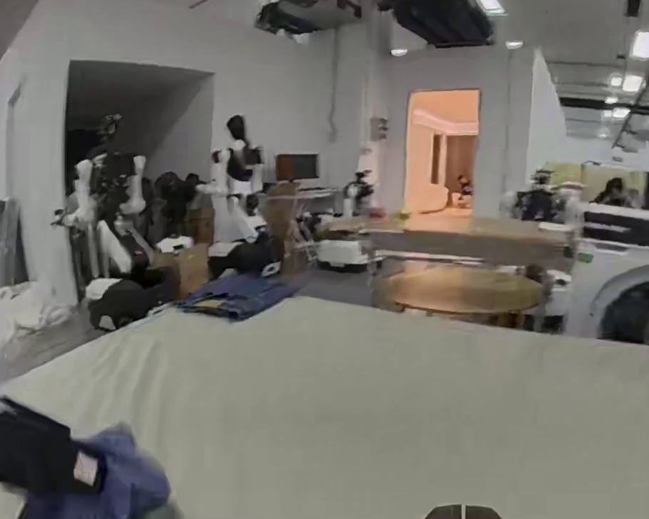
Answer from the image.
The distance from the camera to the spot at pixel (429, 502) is 0.368 m.
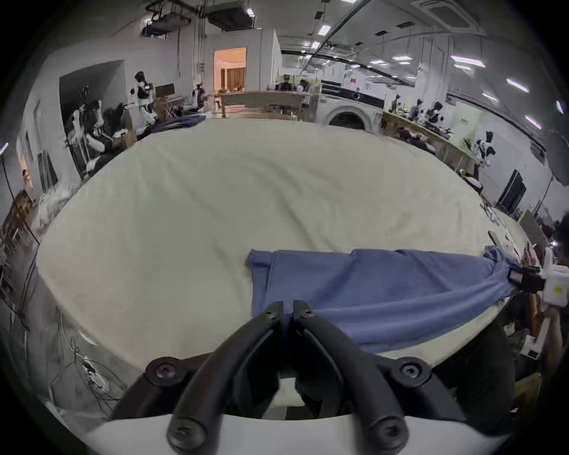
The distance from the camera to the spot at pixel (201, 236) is 0.220 m.
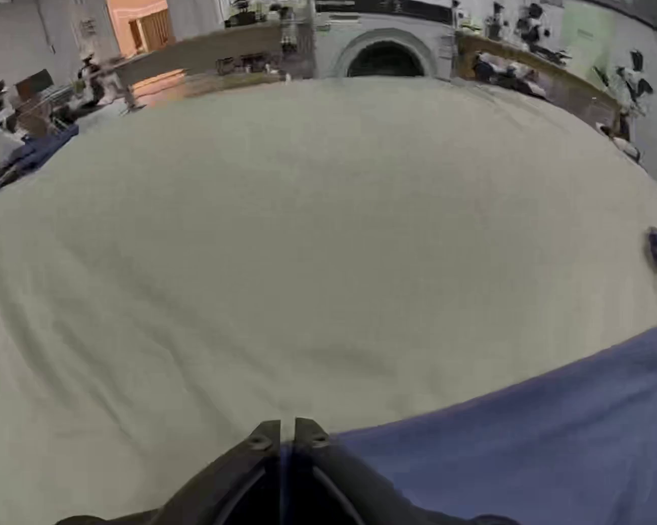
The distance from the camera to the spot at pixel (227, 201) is 0.242 m.
